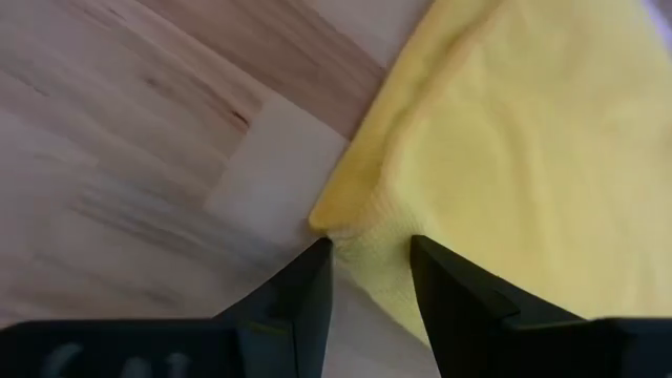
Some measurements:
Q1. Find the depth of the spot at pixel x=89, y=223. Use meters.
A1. 0.088 m

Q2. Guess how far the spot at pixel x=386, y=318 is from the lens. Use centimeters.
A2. 12.1 cm

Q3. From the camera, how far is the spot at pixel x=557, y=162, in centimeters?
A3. 15.4 cm

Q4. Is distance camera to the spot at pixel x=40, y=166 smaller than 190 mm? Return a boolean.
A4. true

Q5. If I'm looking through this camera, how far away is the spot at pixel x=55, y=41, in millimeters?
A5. 88 mm

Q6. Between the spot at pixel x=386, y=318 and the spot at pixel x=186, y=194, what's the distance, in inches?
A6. 3.1 in

